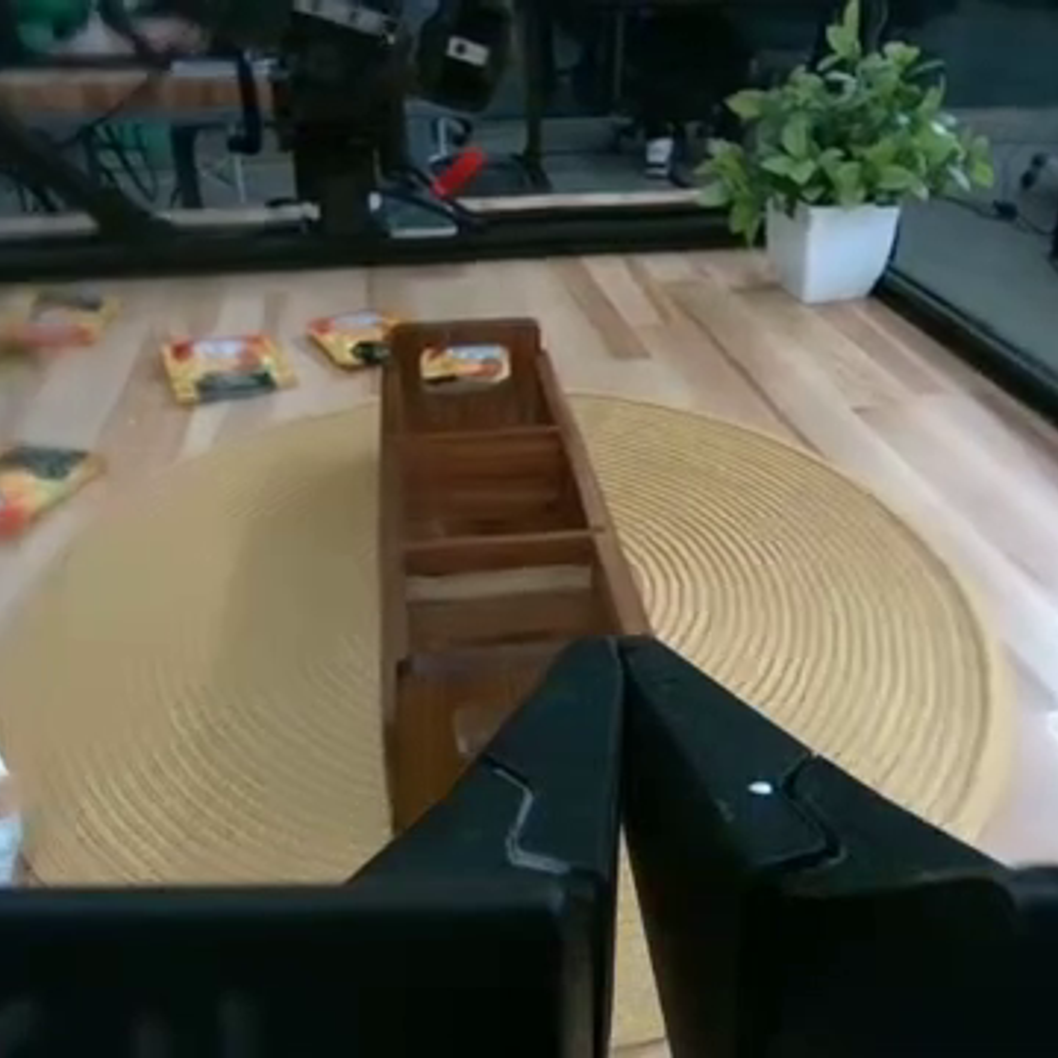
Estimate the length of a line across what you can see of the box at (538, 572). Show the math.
Physical size ≈ 7.8 cm
Endpoints: (380, 578), (626, 569)
Size in pixels = √((626 - 380)² + (578 - 569)²) = 246 px
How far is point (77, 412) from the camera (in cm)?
50.8
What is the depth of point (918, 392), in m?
0.54
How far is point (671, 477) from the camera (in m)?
0.45
